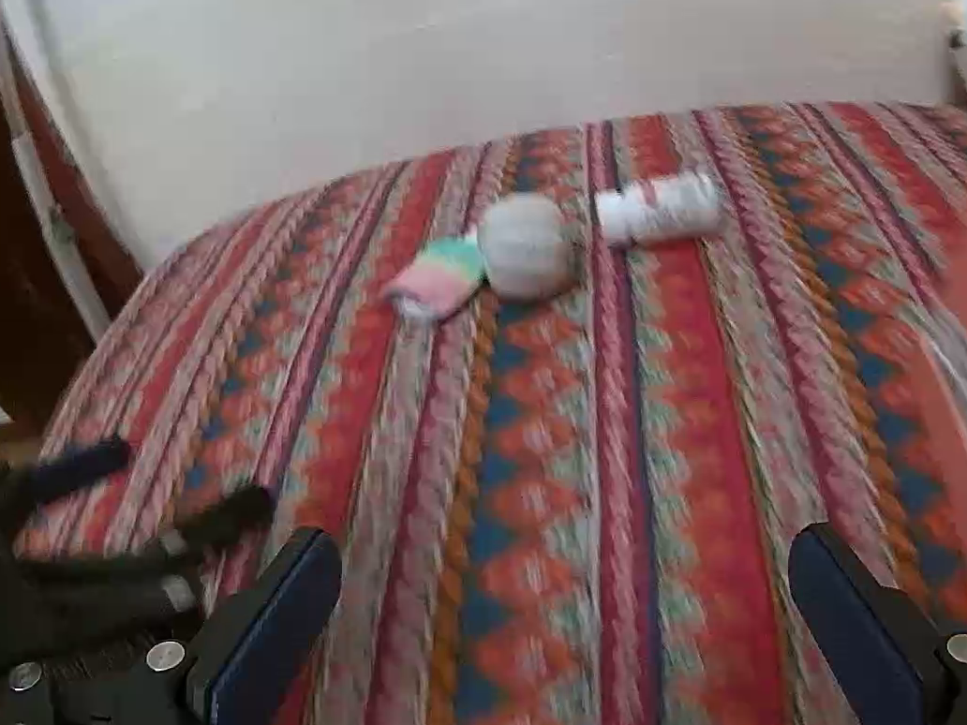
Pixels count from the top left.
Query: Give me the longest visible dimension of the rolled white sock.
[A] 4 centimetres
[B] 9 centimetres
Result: B
